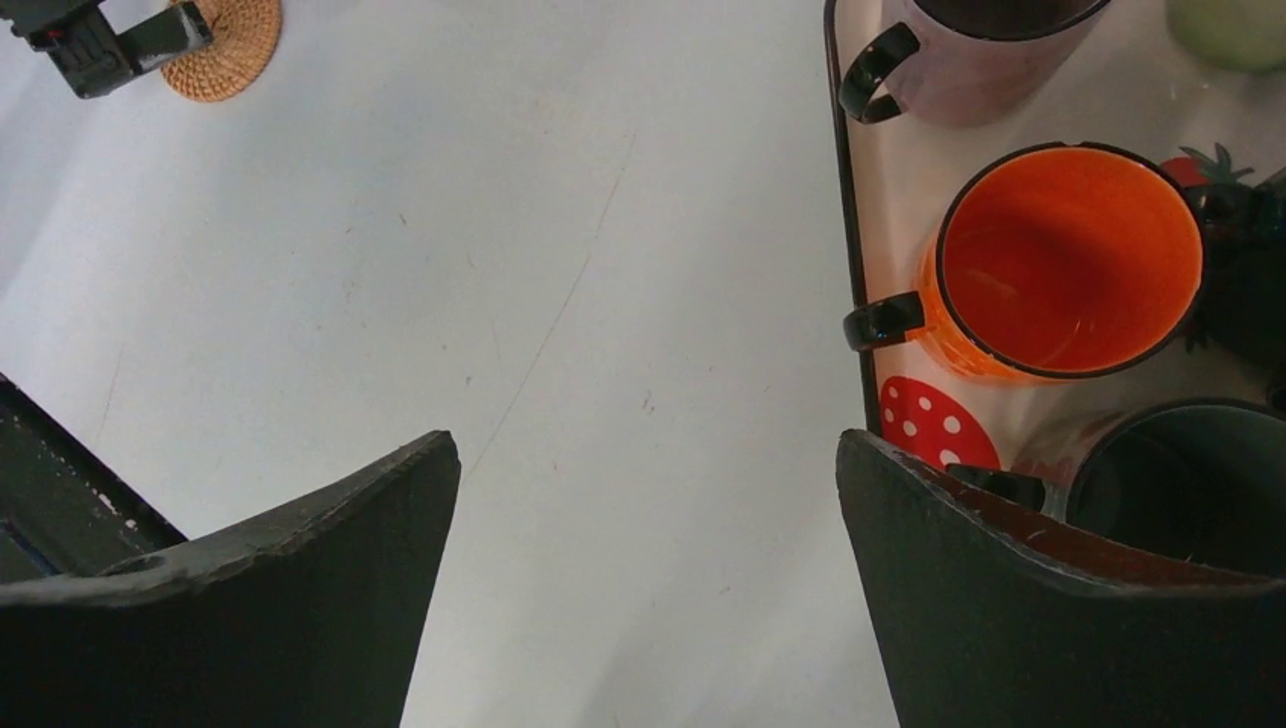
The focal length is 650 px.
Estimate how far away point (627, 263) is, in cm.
36.1
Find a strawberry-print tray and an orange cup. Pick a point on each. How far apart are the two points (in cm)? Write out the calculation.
Strawberry-print tray: at (1136, 97), depth ~ 31.1 cm
Orange cup: at (1051, 299), depth ~ 30.6 cm
Gap across the image ~ 10.8 cm
Depth gap = 31.1 - 30.6 = 0.5 cm
Total distance = sqrt(gap across the image**2 + depth gap**2) = sqrt(10.8**2 + 0.5**2) = 10.8 cm
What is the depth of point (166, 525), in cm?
41.2
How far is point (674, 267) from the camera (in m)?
0.35
